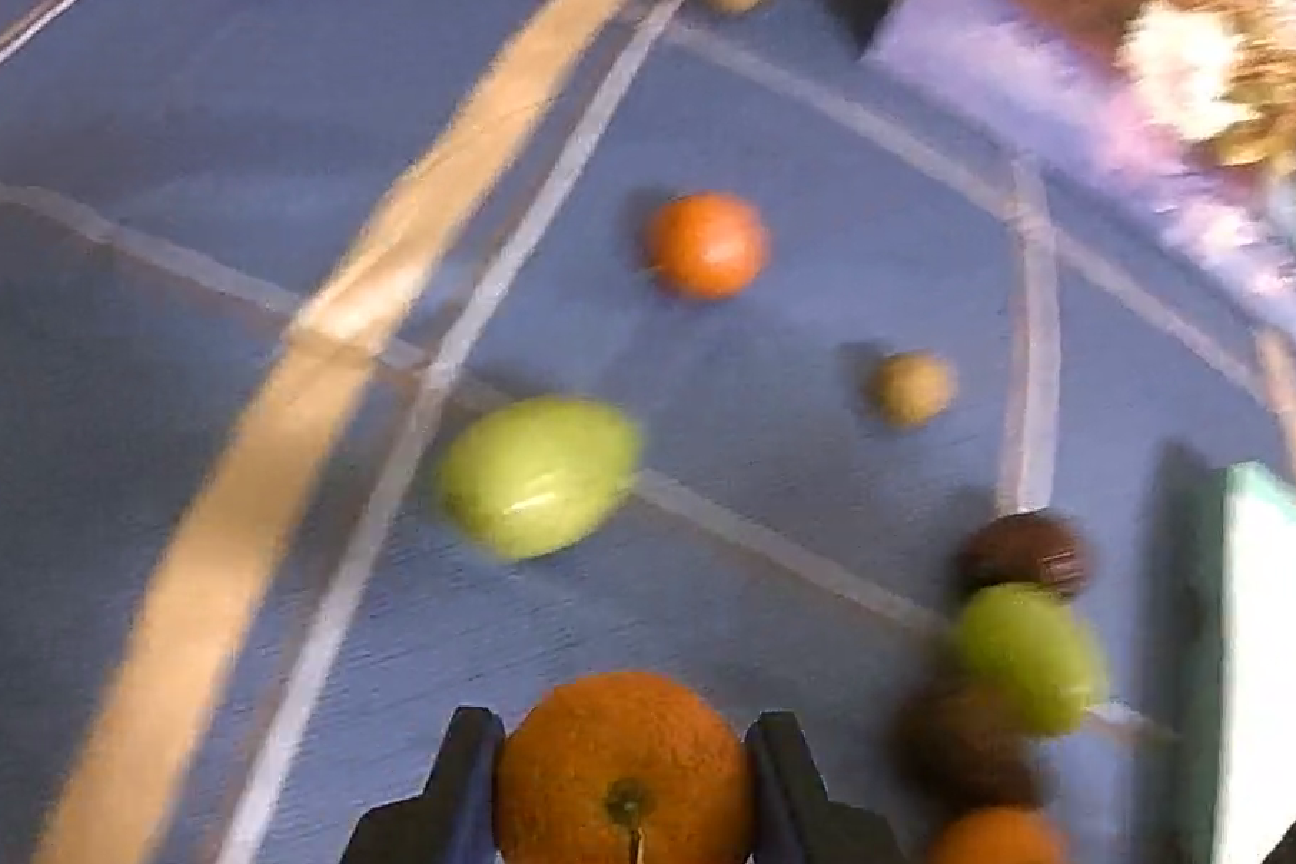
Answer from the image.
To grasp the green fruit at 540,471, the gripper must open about 3.7 cm.
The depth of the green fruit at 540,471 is 20.8 cm.
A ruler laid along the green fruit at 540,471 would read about 5.4 cm.
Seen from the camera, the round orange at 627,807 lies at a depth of 10.0 cm.
